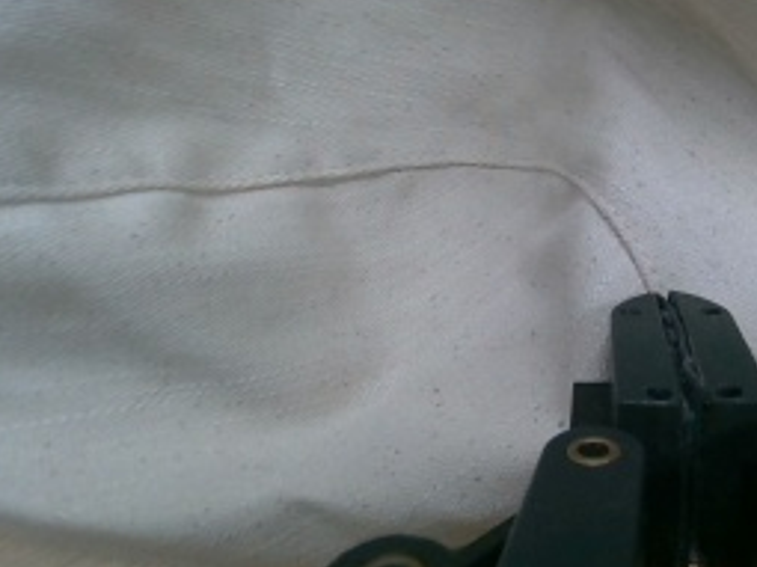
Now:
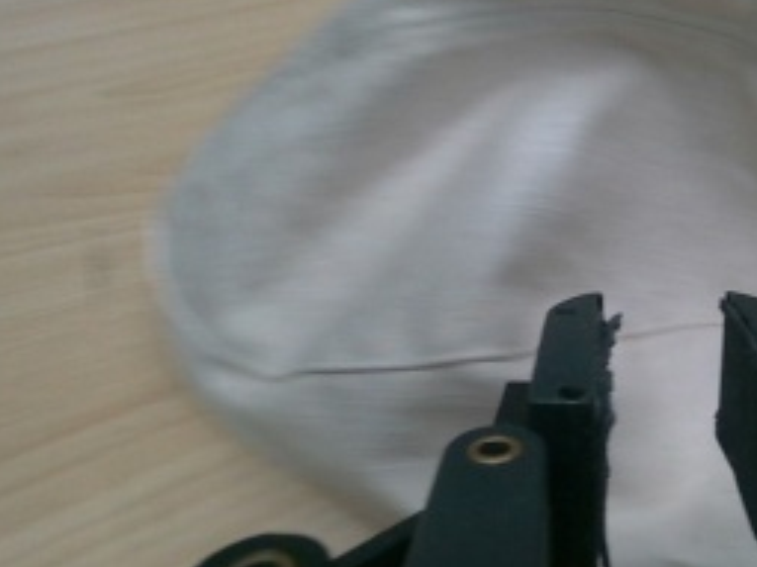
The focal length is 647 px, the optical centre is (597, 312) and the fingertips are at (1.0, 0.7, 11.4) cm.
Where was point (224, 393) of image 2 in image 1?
out of view
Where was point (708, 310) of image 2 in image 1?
[434, 145]
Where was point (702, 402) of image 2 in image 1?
[419, 271]
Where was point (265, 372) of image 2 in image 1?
out of view
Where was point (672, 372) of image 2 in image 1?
[377, 231]
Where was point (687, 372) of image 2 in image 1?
[400, 231]
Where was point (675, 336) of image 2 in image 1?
[385, 182]
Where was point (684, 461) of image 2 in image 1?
[381, 352]
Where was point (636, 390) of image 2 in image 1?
[323, 254]
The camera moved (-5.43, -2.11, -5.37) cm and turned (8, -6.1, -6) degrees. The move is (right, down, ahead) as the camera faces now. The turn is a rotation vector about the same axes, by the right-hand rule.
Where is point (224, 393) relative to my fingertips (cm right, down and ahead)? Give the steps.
Same point in image 1: out of view, so can't triangulate
Estimated depth ≈ 18.1 cm
Right of the camera = (x - centre x) * depth / focal length = (224 - 597) * 18.1 / 647 = -10.4 cm
Down from the camera = (y - centre y) * depth / focal length = (393 - 312) * 18.1 / 647 = 2.3 cm
Offset = (right, down, depth) - fingertips = (-10.4, 2.3, 18.1) - (1.0, 0.7, 11.4) = (-11.4, 1.6, 6.7) cm
Would closing now pinch that exact spot? no
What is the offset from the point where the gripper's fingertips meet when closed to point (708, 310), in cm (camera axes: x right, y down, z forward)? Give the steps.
Same point in image 1: (434, 145)
Lens distortion: small
With the camera's turn undone = (434, 145) rotated by (-8, 6.1, 6) degrees = (522, 229)
Shift in x = 522 - 708 = -186 px
Pixels from centre = 522 - 597 = -75 px
Depth = (focal length * move right - pixels from centre * move ahead) / shift = (647 * (-5.43) - (-75) * (-5.37)) / (-186) = (-3513.21 - 402.75) / (-186) = -3915.96 / (-186) = 21.1 cm
Right of the camera = (x - centre x) * depth / focal length = (708 - 597) * 21.1 / 647 = 3.6 cm
Down from the camera = (y - centre y) * depth / focal length = (310 - 312) * 21.1 / 647 = -0.1 cm
Offset = (right, down, depth) - fingertips = (3.6, -0.1, 21.1) - (1.0, 0.7, 11.4) = (2.6, -0.8, 9.7) cm
Would closing now pinch that exact spot? no
